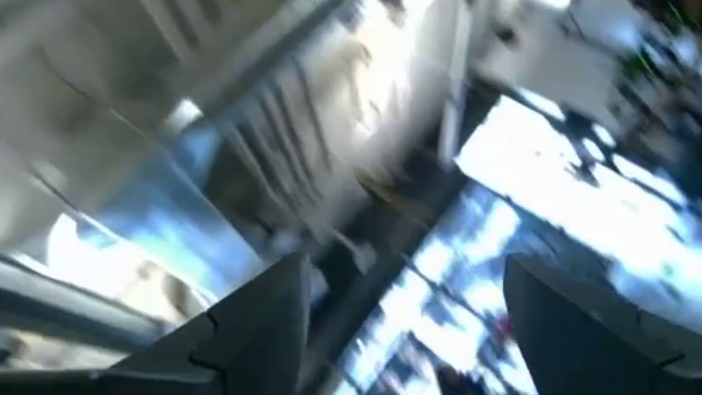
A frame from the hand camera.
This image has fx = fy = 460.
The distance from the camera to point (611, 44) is 318.6 centimetres.
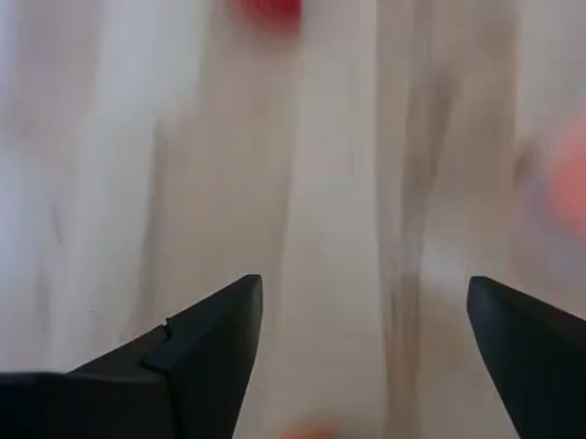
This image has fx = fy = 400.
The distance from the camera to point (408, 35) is 16.5 centimetres.
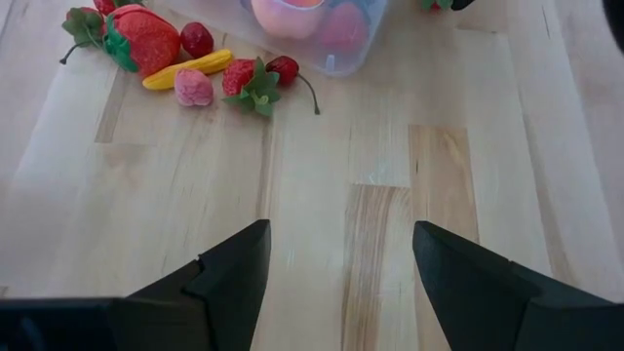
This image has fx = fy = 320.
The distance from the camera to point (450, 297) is 8.3 centimetres.
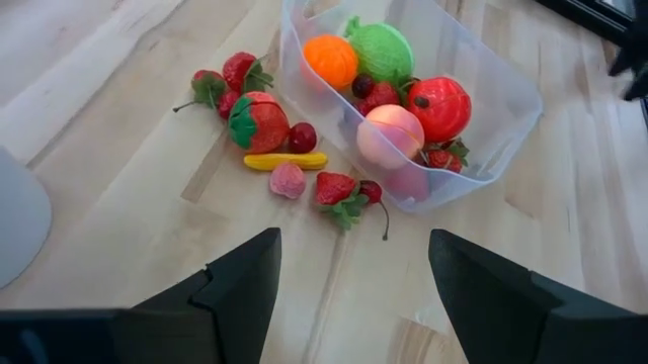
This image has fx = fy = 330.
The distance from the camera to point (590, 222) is 34.2 centimetres.
